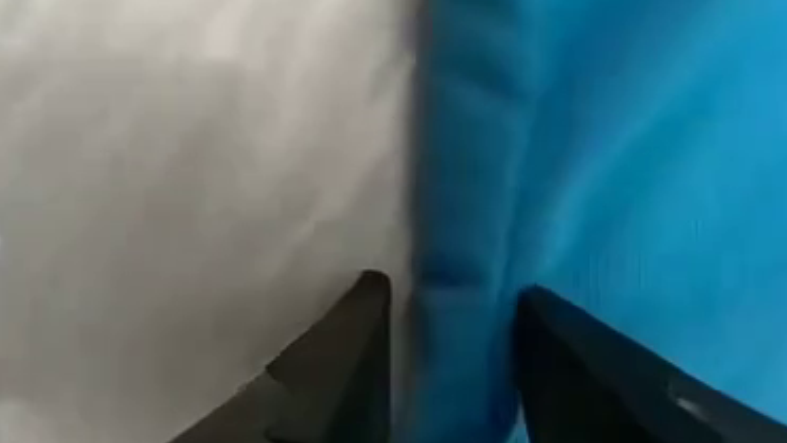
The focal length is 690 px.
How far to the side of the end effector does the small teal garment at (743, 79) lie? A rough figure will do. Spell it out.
Right: five centimetres.
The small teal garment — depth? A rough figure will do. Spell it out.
Eleven centimetres.
